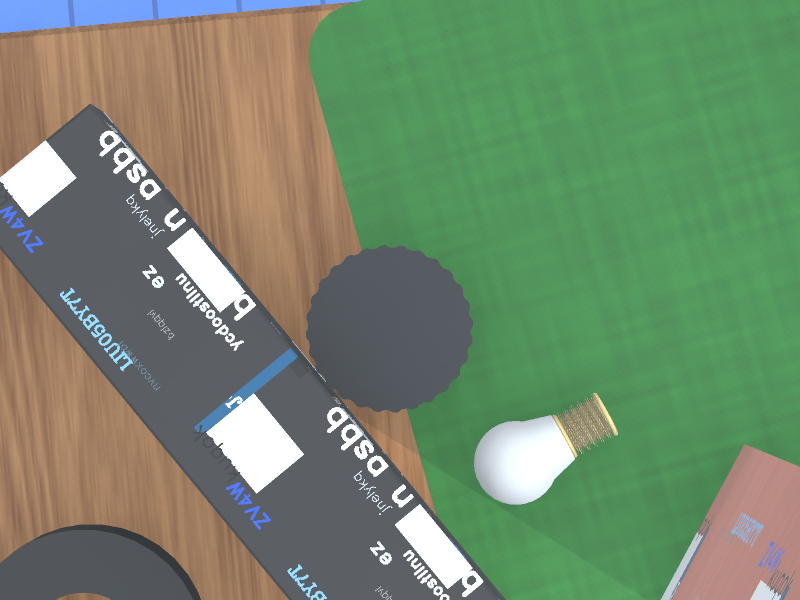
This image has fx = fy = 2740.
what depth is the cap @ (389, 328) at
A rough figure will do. 755 mm
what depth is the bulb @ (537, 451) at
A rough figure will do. 753 mm
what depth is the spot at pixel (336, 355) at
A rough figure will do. 755 mm
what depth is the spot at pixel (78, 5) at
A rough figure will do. 1498 mm
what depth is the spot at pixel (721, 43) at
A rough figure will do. 774 mm
